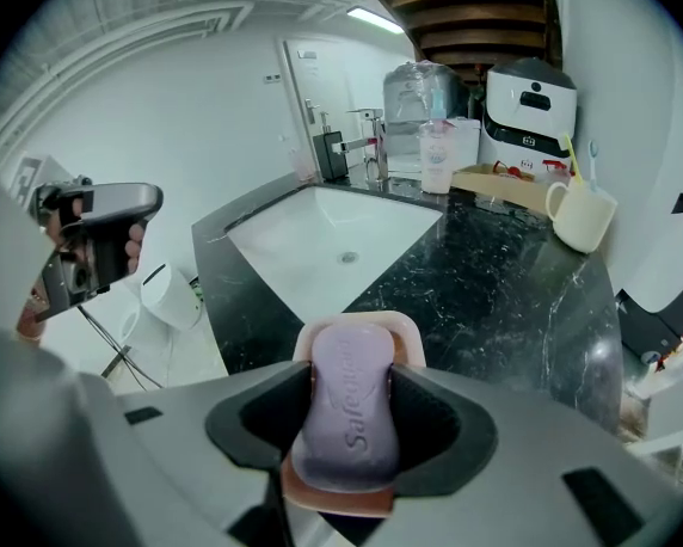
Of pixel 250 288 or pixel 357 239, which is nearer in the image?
pixel 250 288

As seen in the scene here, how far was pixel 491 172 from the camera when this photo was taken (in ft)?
2.308

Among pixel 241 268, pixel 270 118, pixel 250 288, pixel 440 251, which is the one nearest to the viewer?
pixel 440 251

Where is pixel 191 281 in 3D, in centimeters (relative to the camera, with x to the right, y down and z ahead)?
(-176.4, 8.3, 179.1)

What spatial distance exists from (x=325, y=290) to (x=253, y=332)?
23.7 cm

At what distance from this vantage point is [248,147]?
1720mm

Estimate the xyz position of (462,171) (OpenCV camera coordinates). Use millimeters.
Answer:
(435, -377, 522)

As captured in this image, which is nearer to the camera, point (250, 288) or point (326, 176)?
point (250, 288)

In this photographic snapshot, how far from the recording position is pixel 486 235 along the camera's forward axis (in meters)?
0.206

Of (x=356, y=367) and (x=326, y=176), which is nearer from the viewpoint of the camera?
(x=356, y=367)

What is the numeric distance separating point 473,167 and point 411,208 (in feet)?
2.019

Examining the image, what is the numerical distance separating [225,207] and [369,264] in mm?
565

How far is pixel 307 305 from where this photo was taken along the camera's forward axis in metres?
0.383

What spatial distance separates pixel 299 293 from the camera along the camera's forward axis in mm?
410

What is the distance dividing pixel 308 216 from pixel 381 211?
0.818 ft

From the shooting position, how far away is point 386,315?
0.125 m

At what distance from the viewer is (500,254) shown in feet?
0.580

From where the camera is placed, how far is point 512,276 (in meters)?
0.151

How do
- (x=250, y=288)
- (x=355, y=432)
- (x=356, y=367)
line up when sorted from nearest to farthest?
1. (x=355, y=432)
2. (x=356, y=367)
3. (x=250, y=288)

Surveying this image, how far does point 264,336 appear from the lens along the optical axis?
0.564ft

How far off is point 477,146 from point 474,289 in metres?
0.933

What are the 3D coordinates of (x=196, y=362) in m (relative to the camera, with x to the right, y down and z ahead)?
(-1.167, 0.696, 1.136)

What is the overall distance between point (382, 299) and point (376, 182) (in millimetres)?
364
